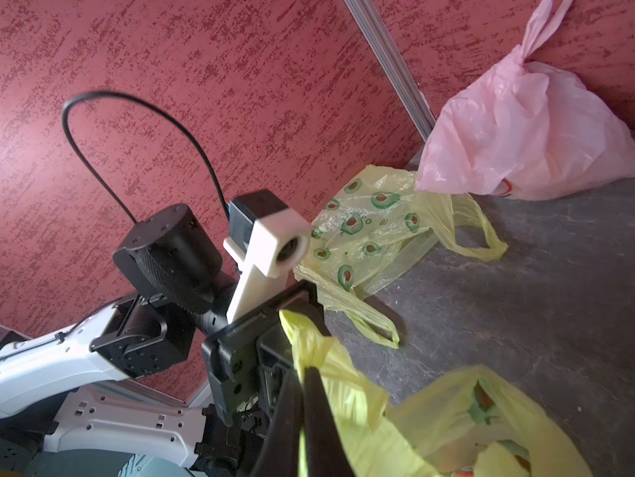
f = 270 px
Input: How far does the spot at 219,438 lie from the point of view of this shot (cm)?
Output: Estimated at 41.4 centimetres.
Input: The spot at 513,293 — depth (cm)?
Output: The depth is 40.0 centimetres.
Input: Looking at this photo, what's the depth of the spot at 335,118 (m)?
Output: The depth is 0.664 metres.
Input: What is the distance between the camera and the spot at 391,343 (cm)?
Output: It's 45.1 centimetres away.
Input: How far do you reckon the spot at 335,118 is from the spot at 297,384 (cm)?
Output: Best guess: 66.3 centimetres.
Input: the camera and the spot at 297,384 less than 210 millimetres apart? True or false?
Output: true
